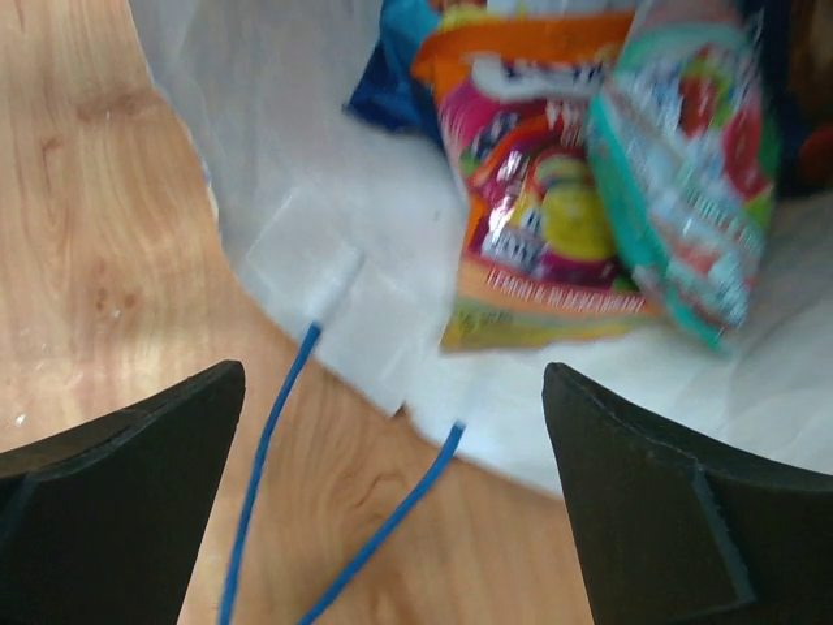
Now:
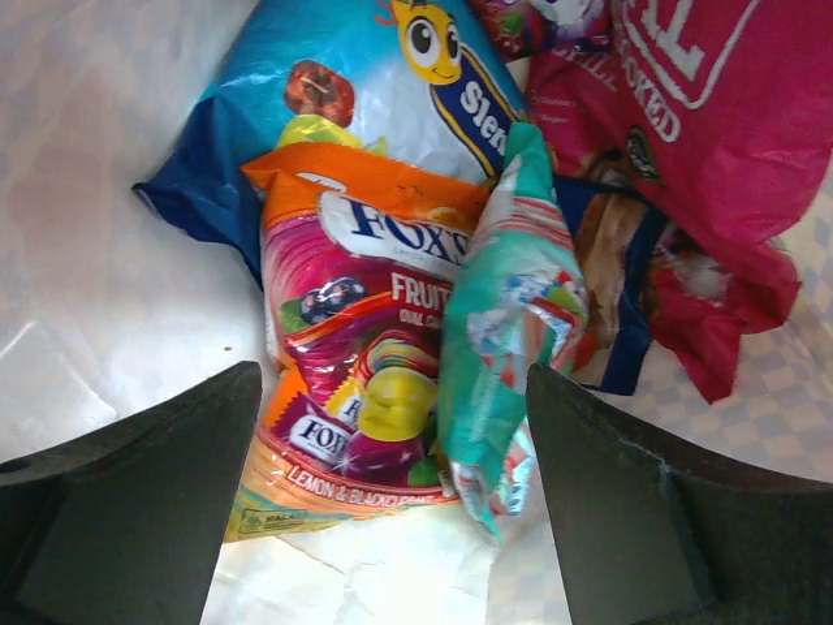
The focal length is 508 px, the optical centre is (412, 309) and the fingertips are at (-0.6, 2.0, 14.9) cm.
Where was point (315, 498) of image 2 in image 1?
[517, 302]
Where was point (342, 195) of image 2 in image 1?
[496, 60]
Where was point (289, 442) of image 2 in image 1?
[482, 254]
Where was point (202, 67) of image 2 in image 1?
[372, 18]
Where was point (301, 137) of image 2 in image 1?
[443, 28]
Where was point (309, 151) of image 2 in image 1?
[454, 37]
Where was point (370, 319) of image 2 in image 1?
[529, 144]
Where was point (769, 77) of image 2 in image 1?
out of view
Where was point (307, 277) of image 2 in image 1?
[471, 128]
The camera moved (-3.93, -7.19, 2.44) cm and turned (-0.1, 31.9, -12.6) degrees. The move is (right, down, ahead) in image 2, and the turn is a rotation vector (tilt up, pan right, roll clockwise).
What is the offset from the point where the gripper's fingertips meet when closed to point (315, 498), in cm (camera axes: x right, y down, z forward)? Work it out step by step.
In image 1: (517, 302)
Lens distortion: small
Without the rotation = (517, 302) rotated by (0.1, -31.9, 12.6) degrees = (226, 292)
Disparity in y = 292 - 498 = -206 px
Pixels from centre = 292 - 309 = -17 px
Depth = (focal length × move down - pixels from centre × move ahead) / disparity = (508 × (-7.19) - (-17) × 2.44) / (-206) = (-3652.52 - (-41.48)) / (-206) = -3611.04 / (-206) = 17.5 cm
Right of the camera = (x - centre x) × depth / focal length = (315 - 412) × 17.5 / 508 = -3.3 cm
Down from the camera = (y - centre y) × depth / focal length = (498 - 309) × 17.5 / 508 = 6.5 cm
Offset = (right, down, depth) - fingertips = (-3.3, 6.5, 17.5) - (-0.6, 2.0, 14.9) = (-2.7, 4.5, 2.6) cm
Between the fingers? no
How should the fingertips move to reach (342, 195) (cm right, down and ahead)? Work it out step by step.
In image 1: (496, 60)
Lens distortion: small
Without the rotation = (496, 60) rotated by (0.1, -31.9, 12.6) degrees = (262, 43)
Disparity in y = 43 - 195 = -152 px
Pixels from centre = 43 - 309 = -266 px
Depth = (focal length × move down - pixels from centre × move ahead) / disparity = (508 × (-7.19) - (-266) × 2.44) / (-152) = (-3652.52 - (-649.04)) / (-152) = -3003.48 / (-152) = 19.8 cm
Right of the camera = (x - centre x) × depth / focal length = (342 - 412) × 19.8 / 508 = -2.7 cm
Down from the camera = (y - centre y) × depth / focal length = (195 - 309) × 19.8 / 508 = -4.4 cm
Offset = (right, down, depth) - fingertips = (-2.7, -4.4, 19.8) - (-0.6, 2.0, 14.9) = (-2.1, -6.4, 4.9) cm
Between the fingers? no
